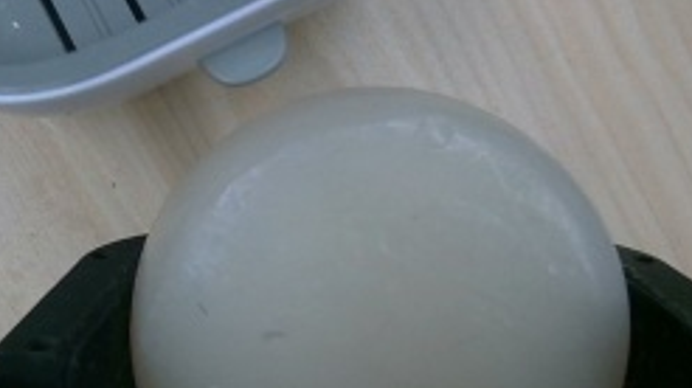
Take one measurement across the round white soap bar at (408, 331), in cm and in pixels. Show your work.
Physical span ≈ 5.8 cm
Opposite edges: (133, 331), (625, 331)
Span in pixels = 625 − 133 = 492 px
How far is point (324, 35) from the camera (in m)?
0.180
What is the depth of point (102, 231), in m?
0.175
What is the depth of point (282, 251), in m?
0.065
